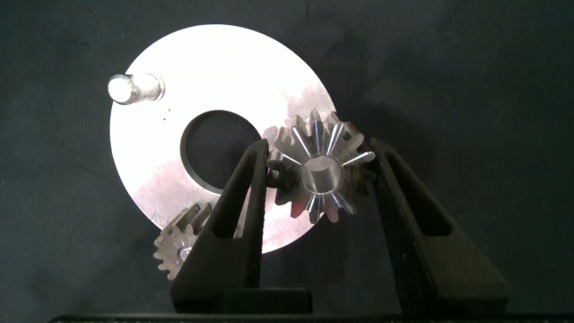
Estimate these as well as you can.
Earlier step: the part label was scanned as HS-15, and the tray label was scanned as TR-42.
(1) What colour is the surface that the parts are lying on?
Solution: Black
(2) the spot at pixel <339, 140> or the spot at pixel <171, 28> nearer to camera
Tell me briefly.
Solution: The spot at pixel <339, 140> is closer to the camera.
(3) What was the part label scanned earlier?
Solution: The part label was HS-15.
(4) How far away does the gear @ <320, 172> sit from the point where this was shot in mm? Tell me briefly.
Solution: Looks like 104 mm.
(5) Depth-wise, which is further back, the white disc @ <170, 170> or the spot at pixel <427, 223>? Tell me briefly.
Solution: The more distant is the white disc @ <170, 170>.
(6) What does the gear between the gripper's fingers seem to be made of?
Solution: It seems to be made of shiny metal.
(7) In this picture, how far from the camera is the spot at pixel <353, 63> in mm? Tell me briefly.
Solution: About 152 mm from the camera.
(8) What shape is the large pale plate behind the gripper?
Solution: It is a flat circle with a round hole in the middle.
